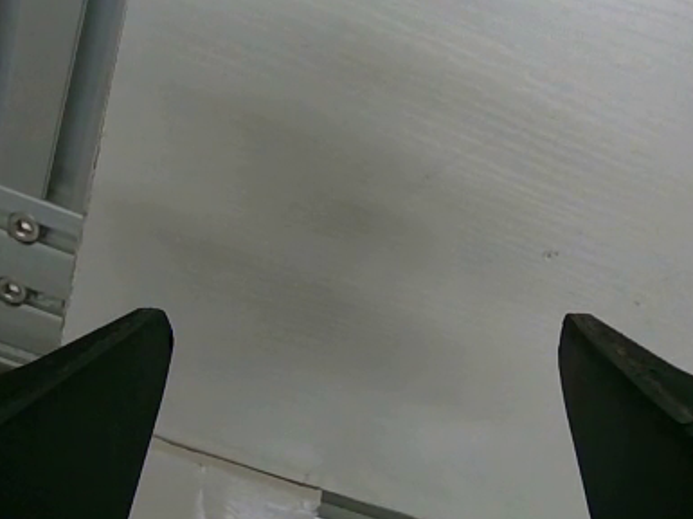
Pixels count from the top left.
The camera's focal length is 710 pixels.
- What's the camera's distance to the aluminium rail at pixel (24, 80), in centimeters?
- Around 25 cm.
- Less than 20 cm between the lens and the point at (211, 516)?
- nope
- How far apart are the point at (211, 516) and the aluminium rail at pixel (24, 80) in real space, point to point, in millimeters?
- ~189 mm
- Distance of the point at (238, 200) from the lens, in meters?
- I'd say 0.24 m.
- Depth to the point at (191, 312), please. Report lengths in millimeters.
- Looks like 263 mm.
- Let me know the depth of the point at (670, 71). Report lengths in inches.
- The camera is 8 in from the point at (670, 71).
